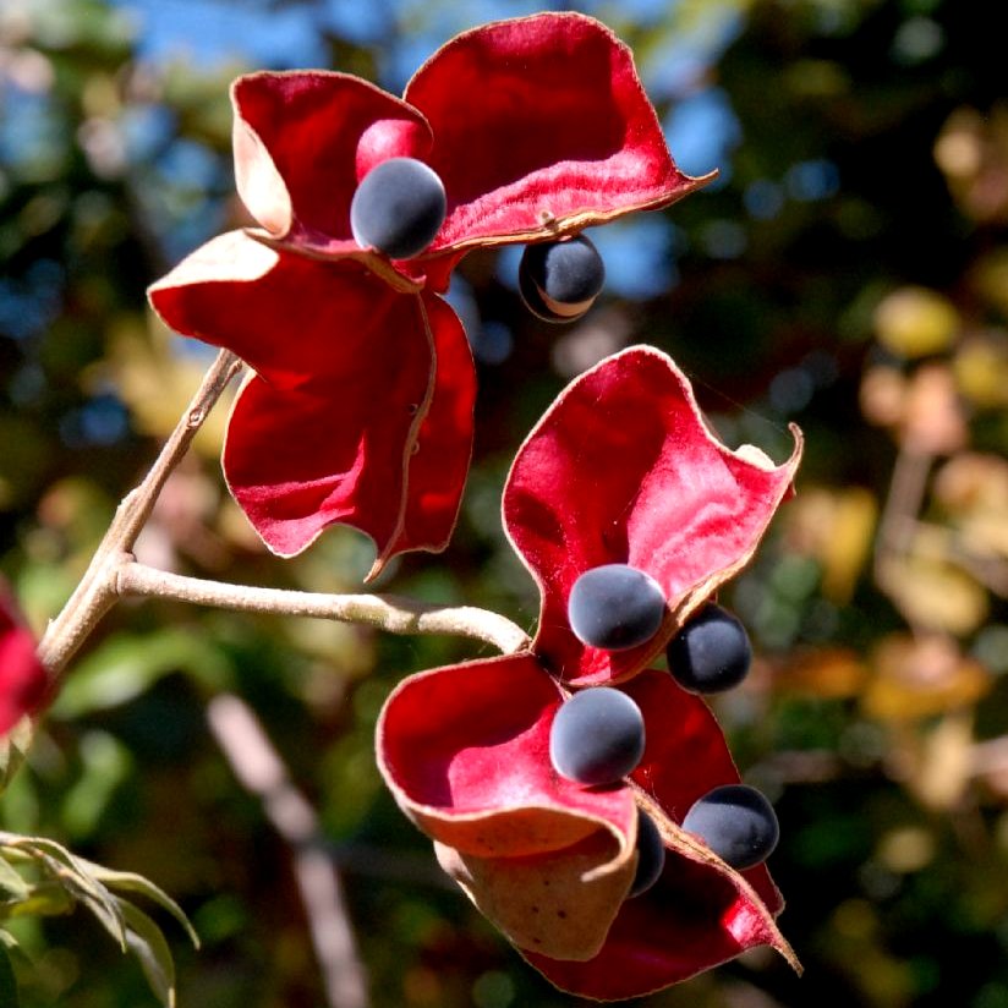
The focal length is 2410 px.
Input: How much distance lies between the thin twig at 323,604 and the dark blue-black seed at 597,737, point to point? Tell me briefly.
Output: Roughly 3.2 cm in a straight line.
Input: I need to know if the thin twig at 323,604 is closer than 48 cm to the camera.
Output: yes
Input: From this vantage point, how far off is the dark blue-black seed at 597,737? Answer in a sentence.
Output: The dark blue-black seed at 597,737 sits about 25.1 cm away.
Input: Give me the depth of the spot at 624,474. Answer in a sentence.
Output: The depth is 27.4 cm.
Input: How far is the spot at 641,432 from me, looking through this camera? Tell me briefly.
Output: Roughly 27.2 cm from the viewpoint.
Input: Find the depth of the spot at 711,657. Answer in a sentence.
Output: Its depth is about 26.0 cm.
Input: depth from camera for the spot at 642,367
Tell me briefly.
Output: Approximately 27.0 cm.
